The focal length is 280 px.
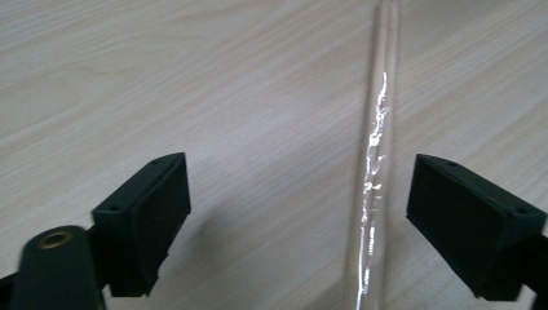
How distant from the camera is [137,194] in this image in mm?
66

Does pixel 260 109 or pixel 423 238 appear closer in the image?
pixel 423 238

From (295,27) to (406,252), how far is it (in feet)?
0.409

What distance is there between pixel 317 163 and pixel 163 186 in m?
0.064

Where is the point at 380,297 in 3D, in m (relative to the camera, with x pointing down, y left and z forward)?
(0.048, -0.036, 0.095)

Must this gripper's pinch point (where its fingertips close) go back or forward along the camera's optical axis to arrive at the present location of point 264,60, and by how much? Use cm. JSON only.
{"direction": "forward", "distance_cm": 3.1}

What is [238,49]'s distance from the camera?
0.488 feet

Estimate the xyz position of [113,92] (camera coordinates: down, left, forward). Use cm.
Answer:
(-3.1, 7.9, 13.8)

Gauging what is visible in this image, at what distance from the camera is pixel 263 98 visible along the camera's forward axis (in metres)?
0.134

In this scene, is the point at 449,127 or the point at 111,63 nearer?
the point at 449,127

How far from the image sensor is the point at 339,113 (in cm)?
12.9

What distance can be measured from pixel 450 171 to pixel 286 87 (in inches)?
3.25

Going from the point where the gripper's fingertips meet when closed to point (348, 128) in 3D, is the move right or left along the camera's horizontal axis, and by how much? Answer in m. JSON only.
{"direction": "right", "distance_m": 0.024}

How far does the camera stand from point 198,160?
0.393 feet

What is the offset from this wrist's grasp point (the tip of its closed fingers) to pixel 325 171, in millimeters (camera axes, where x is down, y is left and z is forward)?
(-1, -11, 3)

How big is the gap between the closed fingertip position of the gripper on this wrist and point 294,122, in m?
0.027

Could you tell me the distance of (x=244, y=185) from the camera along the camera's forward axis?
114 mm

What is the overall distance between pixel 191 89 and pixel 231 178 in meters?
0.052

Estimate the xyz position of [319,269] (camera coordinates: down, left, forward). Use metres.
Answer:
(0.041, -0.016, 0.099)

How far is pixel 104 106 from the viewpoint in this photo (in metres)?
0.134

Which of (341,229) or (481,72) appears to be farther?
(481,72)

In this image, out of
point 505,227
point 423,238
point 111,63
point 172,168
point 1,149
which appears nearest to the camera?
point 505,227

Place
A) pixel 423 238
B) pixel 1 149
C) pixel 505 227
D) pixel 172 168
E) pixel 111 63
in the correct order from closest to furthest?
pixel 505 227, pixel 172 168, pixel 423 238, pixel 1 149, pixel 111 63

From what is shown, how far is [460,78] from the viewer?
0.451 ft

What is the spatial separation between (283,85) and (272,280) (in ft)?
0.287

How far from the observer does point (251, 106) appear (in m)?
0.132

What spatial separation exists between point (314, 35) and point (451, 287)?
13.1 cm
